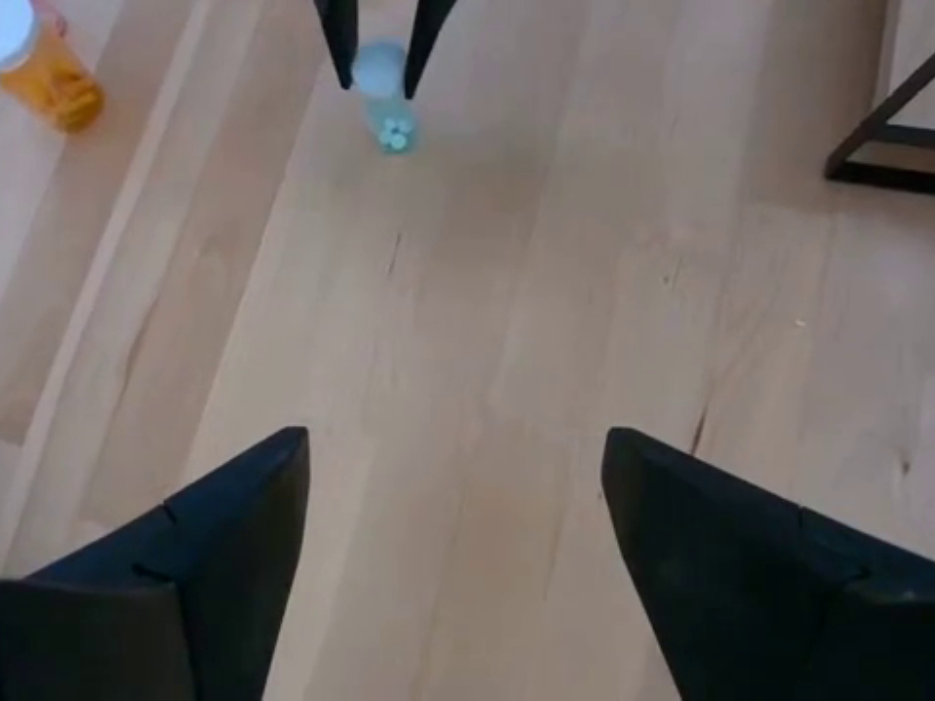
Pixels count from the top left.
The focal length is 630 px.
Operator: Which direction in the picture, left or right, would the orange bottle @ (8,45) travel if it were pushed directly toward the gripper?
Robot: right
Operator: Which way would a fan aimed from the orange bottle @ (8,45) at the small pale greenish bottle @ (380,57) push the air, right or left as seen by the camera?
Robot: right
